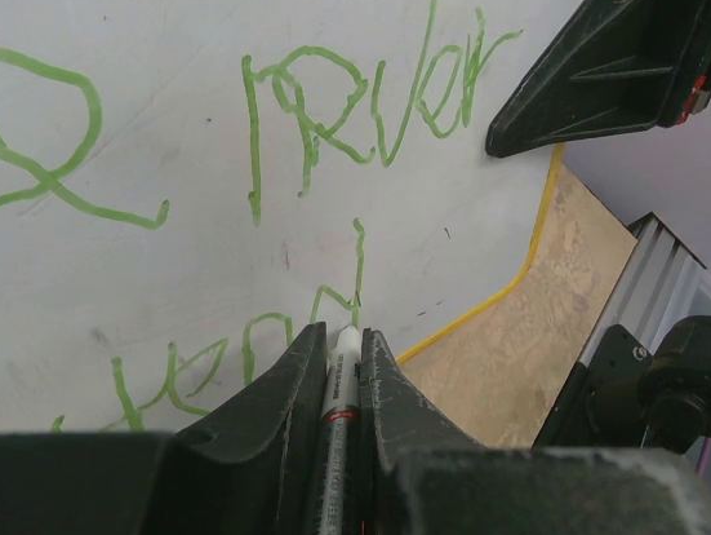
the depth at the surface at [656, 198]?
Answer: 23.7 inches.
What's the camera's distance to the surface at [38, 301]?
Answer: 4.5 inches.
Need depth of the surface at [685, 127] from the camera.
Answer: 20.7 inches.
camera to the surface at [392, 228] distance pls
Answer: 6.9 inches.
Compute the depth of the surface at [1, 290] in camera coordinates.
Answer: 4.3 inches.
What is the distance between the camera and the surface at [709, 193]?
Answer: 22.0 inches.
